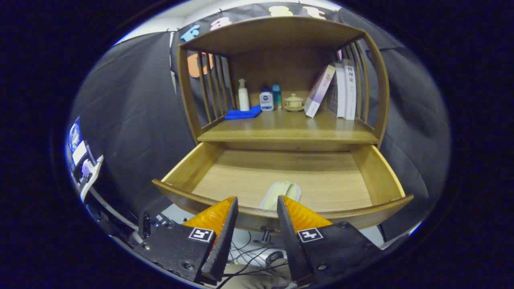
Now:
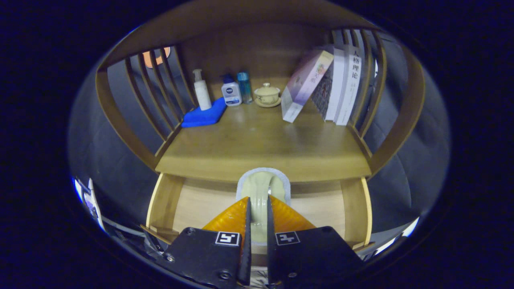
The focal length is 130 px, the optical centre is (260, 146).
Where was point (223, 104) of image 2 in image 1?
[258, 109]
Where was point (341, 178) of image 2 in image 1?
[352, 141]
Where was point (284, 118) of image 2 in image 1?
[306, 114]
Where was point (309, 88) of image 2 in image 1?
[322, 90]
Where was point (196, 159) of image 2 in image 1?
[239, 131]
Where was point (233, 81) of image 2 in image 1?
[268, 91]
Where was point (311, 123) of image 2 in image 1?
[327, 119]
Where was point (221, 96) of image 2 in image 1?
[258, 103]
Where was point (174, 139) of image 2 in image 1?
[218, 124]
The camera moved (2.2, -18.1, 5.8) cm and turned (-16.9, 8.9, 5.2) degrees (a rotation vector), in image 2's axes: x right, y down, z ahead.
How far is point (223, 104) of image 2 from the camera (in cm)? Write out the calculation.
Match in image 1: (258, 109)
Lens distortion: too large to triangulate
Depth by eye ≈ 42.4 cm
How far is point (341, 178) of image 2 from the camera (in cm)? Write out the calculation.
Match in image 1: (352, 141)
Lens distortion: too large to triangulate
Depth by eye ≈ 20.8 cm
